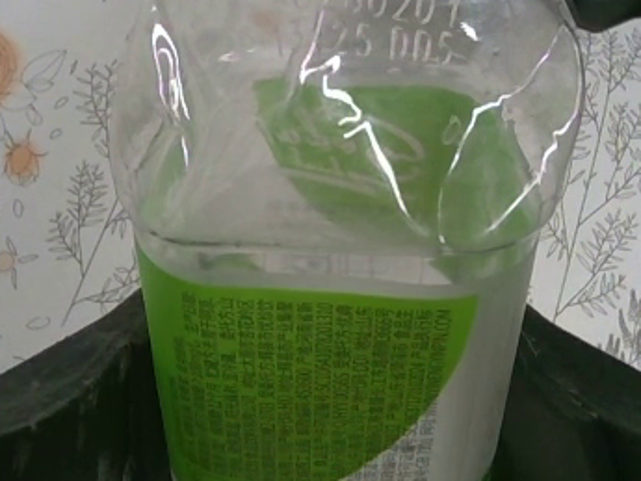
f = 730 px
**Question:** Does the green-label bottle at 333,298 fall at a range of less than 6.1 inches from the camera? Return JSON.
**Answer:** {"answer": true}

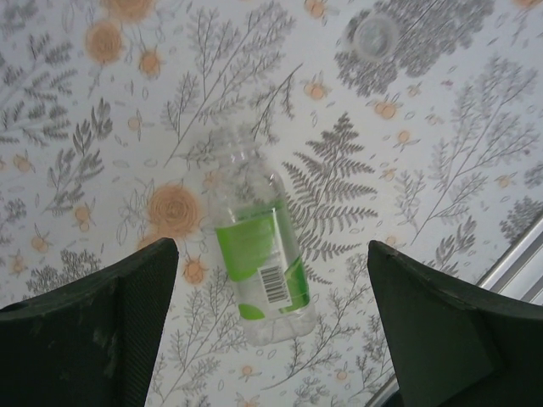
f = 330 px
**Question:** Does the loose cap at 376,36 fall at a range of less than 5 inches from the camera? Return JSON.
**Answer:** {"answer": false}

